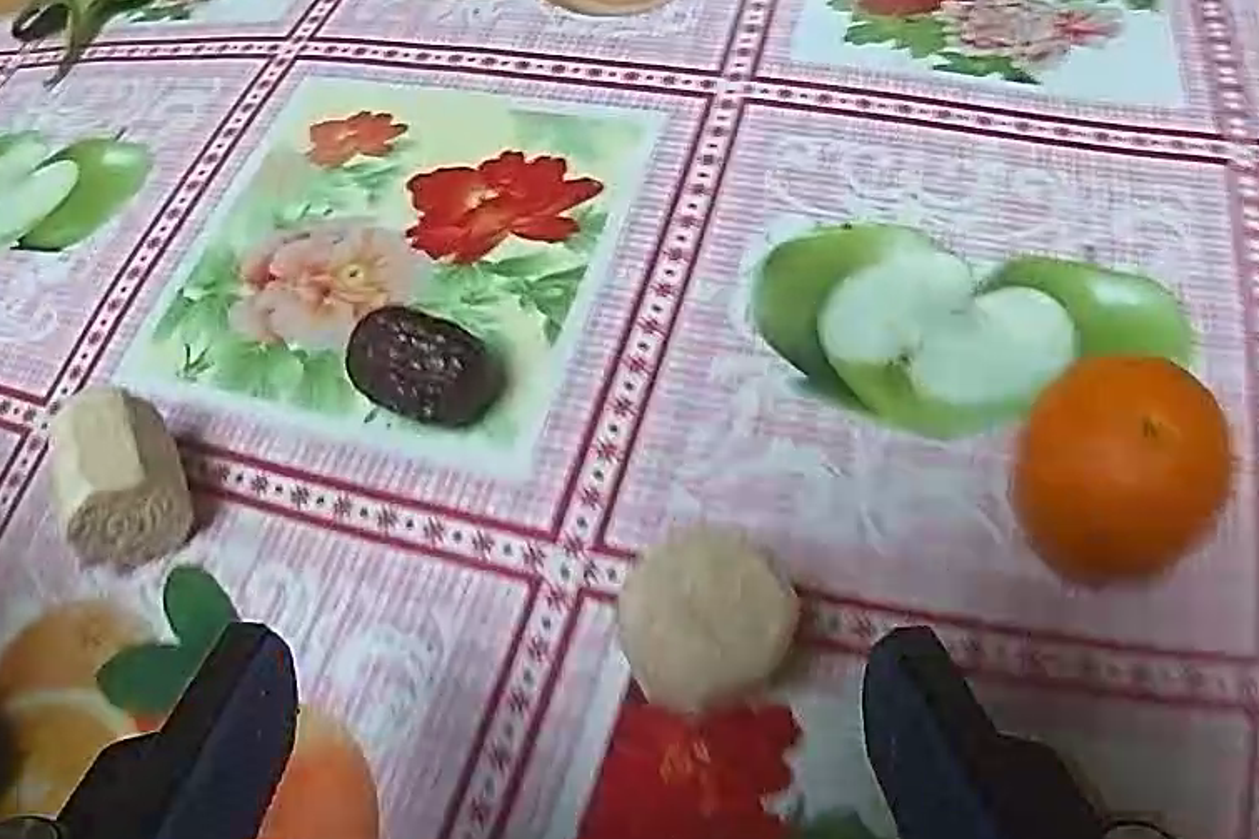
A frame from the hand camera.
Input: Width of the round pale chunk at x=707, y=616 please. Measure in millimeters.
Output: 24 mm
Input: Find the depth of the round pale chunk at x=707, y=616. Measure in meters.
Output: 0.133 m
